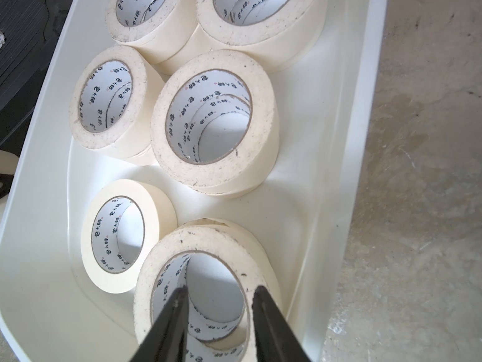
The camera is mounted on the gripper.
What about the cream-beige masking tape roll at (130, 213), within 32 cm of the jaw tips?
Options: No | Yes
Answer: Yes
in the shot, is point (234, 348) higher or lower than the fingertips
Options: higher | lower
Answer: lower
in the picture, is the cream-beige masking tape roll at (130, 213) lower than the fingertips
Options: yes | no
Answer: no
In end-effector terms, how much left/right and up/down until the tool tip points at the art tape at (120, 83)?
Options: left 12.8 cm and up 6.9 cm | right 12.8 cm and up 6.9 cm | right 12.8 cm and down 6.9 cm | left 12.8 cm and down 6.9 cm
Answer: left 12.8 cm and up 6.9 cm
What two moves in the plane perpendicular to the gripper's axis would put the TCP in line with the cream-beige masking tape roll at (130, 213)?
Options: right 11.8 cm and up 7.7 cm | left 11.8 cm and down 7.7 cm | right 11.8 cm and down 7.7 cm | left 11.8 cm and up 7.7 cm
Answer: left 11.8 cm and down 7.7 cm
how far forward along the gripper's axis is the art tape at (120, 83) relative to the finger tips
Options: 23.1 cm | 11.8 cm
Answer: 23.1 cm
